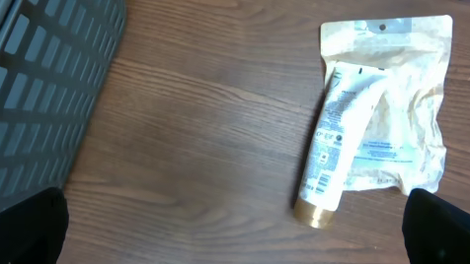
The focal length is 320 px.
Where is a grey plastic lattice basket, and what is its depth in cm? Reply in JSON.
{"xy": [20, 2], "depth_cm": 19.0}
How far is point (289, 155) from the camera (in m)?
0.43
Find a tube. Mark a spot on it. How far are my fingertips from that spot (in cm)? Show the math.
Where the fingertips would meet: pixel (228, 206), depth: about 9.5 cm
Tube: pixel (358, 83), depth: about 41.5 cm
Ahead = object depth - fingertip depth = 41.5 - 9.5 = 32.0 cm
Right of the fingertips: about 16.6 cm
Down from the fingertips: about -4.7 cm
Total distance = sqrt(ahead^2 + right^2 + down^2) = sqrt(32.0^2 + 16.6^2 + (-4.7)^2) = 36.4 cm
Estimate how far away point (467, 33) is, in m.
0.46
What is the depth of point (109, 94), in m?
0.44
